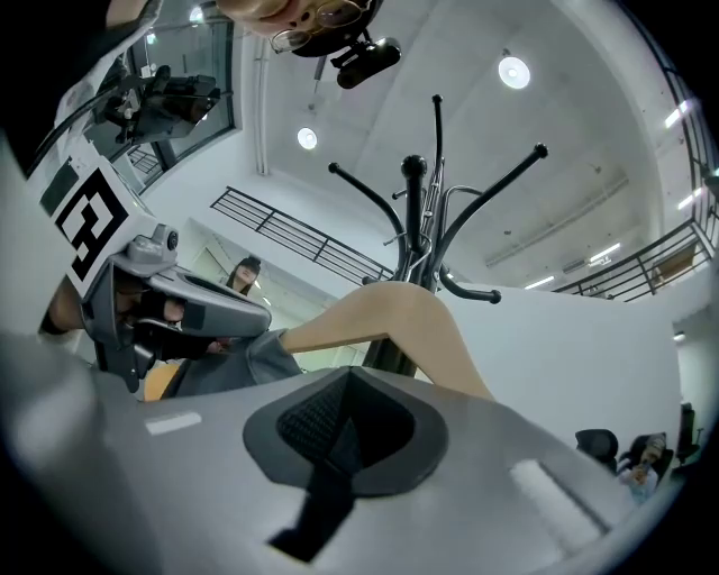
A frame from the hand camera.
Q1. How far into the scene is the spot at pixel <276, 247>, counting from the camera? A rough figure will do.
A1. approximately 3.7 m

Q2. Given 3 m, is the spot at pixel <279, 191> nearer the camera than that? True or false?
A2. false

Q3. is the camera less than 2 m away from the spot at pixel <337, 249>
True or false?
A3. false

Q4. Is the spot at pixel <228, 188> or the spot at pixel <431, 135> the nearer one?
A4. the spot at pixel <431, 135>

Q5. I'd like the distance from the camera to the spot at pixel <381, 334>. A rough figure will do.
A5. approximately 0.1 m

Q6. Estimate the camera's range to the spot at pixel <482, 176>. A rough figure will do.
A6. approximately 3.2 m

